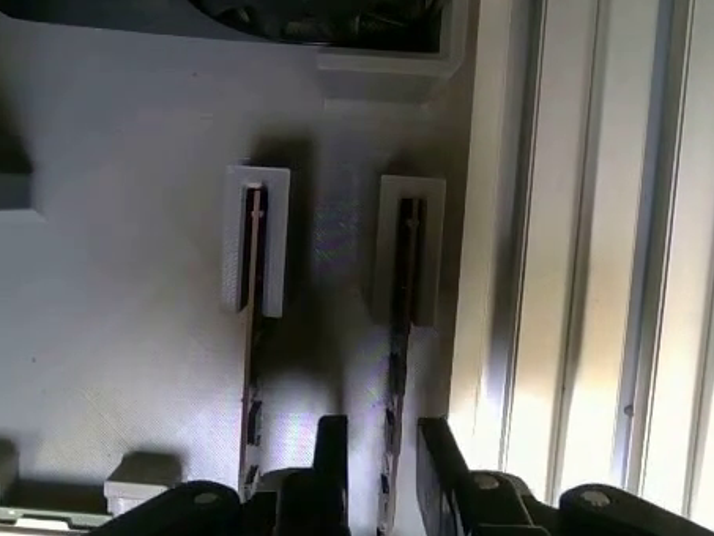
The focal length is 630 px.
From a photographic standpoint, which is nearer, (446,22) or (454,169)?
(446,22)

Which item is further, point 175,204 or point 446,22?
point 175,204

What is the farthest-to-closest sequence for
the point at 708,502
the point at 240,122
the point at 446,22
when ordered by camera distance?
the point at 708,502
the point at 240,122
the point at 446,22

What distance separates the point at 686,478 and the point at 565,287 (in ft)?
0.220

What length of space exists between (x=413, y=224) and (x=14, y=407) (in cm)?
12.1

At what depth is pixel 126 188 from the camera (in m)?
0.162

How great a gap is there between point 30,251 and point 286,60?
0.085m

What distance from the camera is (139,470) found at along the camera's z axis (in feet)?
0.551

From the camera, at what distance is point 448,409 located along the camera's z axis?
176 millimetres

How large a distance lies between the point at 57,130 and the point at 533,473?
6.37 inches

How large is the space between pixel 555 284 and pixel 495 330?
0.021 m

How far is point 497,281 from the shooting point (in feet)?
0.569

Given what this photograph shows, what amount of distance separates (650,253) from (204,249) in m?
0.122

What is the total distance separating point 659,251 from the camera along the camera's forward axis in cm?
17.4

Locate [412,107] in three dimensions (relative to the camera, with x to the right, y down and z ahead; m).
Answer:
(0.014, -0.042, 0.162)

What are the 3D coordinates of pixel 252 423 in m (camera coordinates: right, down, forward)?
(-0.028, 0.041, 0.167)

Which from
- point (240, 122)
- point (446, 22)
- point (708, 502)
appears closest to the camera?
point (446, 22)

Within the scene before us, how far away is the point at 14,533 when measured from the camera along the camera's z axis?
16.4 centimetres

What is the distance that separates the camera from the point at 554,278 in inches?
6.84

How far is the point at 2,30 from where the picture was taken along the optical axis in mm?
157

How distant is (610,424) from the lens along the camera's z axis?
180 mm

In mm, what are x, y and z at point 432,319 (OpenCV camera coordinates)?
(18, 12, 153)
